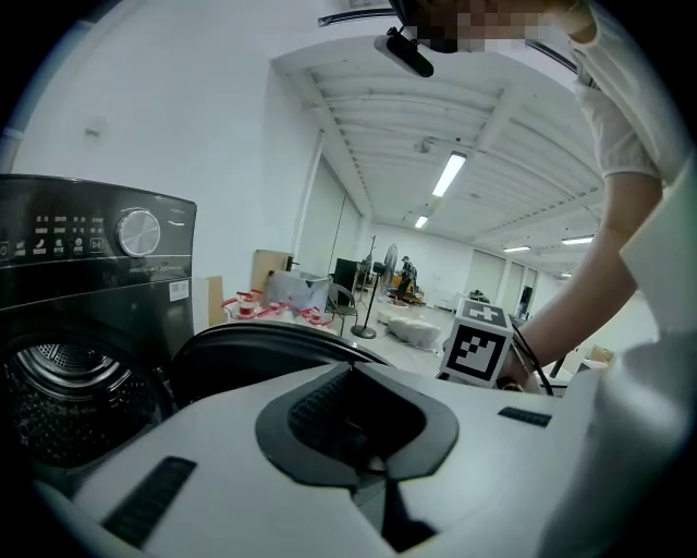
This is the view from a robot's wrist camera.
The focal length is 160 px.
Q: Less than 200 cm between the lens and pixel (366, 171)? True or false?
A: false
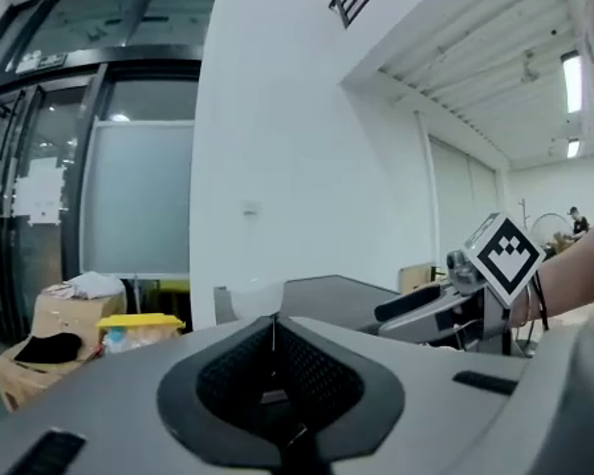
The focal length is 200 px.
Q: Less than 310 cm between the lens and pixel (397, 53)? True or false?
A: true
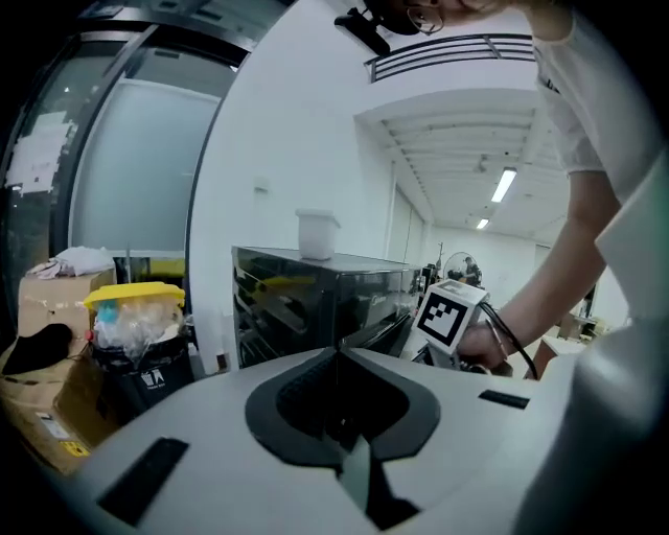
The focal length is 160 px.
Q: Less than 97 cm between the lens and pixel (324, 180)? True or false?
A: false
